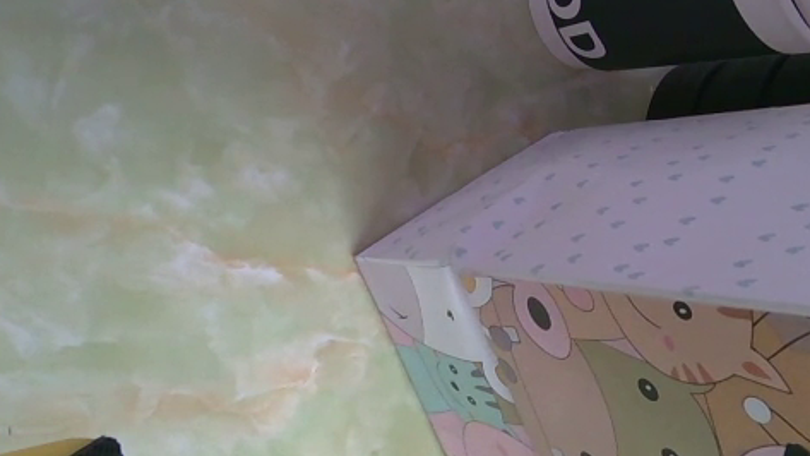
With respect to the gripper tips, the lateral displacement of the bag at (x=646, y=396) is five centimetres right.
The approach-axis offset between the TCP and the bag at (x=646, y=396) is five centimetres.
